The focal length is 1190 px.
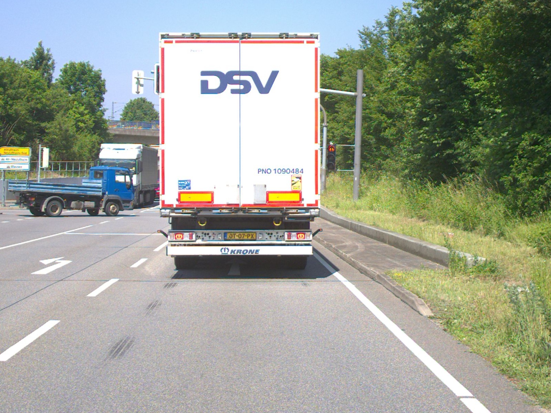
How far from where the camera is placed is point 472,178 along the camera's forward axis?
122 feet

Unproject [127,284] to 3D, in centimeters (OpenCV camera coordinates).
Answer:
(-227, 119, 1824)

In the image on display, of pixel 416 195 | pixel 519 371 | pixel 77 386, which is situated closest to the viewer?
pixel 77 386

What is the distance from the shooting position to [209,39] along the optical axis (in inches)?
736

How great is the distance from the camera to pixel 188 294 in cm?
1638

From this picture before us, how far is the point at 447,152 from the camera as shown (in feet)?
124

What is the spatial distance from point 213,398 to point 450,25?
1115 inches

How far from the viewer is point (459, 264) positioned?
61.0 ft

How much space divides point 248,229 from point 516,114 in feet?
34.1

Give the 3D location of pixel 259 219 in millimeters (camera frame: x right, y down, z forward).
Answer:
(-295, 250, 22249)

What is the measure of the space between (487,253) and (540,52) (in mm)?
9223

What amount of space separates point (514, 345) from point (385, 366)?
1.68 meters

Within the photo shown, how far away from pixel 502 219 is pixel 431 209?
9.97 metres

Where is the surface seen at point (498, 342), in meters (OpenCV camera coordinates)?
(2.09, 1.28, 11.23)

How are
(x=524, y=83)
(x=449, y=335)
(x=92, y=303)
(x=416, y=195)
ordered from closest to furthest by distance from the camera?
(x=449, y=335) → (x=92, y=303) → (x=524, y=83) → (x=416, y=195)

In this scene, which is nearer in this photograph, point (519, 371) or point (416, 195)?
point (519, 371)

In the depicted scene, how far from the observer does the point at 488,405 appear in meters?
8.27

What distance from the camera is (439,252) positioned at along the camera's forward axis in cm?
2259

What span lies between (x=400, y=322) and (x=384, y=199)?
35682 millimetres

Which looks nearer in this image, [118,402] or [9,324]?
[118,402]

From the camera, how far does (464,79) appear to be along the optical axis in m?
38.2

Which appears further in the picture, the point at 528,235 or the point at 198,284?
the point at 528,235

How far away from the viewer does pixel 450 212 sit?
3216 centimetres
